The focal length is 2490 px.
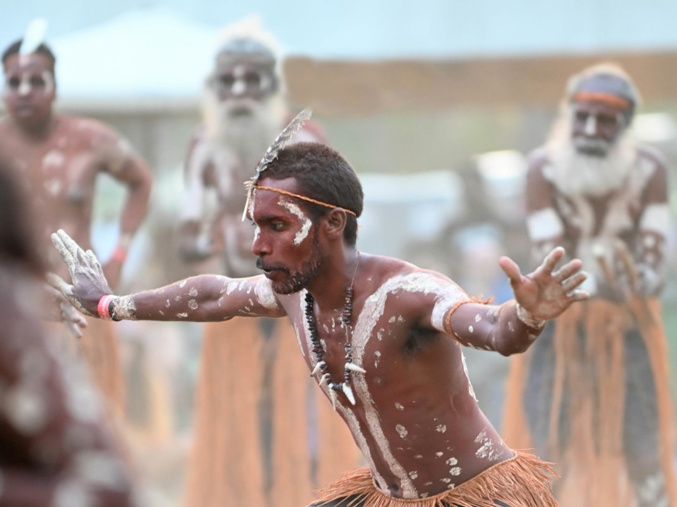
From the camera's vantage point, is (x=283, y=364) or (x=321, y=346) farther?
(x=283, y=364)

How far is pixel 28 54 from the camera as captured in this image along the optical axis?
13348 millimetres

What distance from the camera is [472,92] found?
50.6ft

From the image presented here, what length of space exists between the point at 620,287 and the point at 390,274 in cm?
674

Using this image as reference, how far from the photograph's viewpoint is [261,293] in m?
8.09

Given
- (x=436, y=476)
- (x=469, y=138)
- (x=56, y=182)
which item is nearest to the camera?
(x=436, y=476)

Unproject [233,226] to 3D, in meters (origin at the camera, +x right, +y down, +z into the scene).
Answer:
(-0.58, -0.15, 13.89)

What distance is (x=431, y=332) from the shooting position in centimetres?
723

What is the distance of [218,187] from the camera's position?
14.1 m

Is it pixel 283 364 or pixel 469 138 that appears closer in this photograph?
pixel 283 364

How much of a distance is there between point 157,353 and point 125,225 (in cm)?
816

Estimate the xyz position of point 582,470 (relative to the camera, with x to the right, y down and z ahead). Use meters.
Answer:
(1.37, 1.22, 13.96)

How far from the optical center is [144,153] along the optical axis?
64.8 ft

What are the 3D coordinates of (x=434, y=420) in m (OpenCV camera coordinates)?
(0.28, 0.49, 7.29)

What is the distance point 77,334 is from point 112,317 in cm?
66

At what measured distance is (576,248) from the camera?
14.0 meters

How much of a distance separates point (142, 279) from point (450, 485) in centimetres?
1374

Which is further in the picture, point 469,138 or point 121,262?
point 469,138

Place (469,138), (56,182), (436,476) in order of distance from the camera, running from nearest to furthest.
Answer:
1. (436,476)
2. (56,182)
3. (469,138)

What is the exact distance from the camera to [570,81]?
14.7m

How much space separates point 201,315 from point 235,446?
5.90 metres

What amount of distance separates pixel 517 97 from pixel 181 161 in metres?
5.59

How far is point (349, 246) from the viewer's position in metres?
7.67
